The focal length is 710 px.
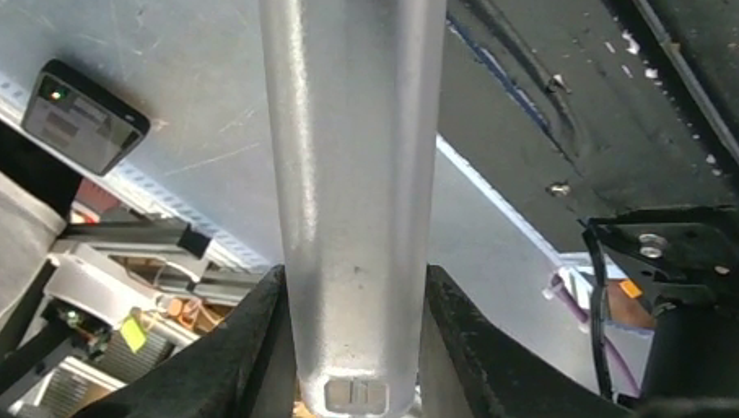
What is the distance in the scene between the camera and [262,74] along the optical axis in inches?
14.80

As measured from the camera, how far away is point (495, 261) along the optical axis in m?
0.471

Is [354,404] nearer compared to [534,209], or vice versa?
[354,404]

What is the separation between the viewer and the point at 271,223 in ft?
1.917

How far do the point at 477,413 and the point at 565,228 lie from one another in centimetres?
33.4

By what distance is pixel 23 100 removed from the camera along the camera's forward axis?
0.565 m

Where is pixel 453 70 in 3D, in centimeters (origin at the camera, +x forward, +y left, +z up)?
(30.6, -3.6, 6.0)

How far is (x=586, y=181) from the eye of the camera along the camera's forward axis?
13.56 inches

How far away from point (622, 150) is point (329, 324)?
0.762 ft

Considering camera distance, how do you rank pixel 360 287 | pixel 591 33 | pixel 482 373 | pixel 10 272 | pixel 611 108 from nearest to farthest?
pixel 482 373, pixel 360 287, pixel 591 33, pixel 611 108, pixel 10 272

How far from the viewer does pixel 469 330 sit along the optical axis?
0.101 metres

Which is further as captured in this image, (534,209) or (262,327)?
(534,209)

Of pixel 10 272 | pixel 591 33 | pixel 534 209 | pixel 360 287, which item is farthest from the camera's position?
pixel 10 272

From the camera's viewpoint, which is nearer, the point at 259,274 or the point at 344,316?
the point at 344,316

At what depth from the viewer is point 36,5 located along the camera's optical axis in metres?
0.409

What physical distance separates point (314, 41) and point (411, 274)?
0.140 feet

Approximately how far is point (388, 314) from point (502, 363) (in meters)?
0.032

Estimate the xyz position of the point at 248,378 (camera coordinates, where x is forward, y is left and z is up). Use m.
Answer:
(0.086, 0.015, -0.021)

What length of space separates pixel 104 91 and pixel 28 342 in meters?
0.563

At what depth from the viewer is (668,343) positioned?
373 millimetres

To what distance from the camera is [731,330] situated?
0.361m

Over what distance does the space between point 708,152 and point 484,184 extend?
12.3cm

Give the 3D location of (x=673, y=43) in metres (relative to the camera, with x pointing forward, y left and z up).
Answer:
(0.267, -0.116, 0.063)
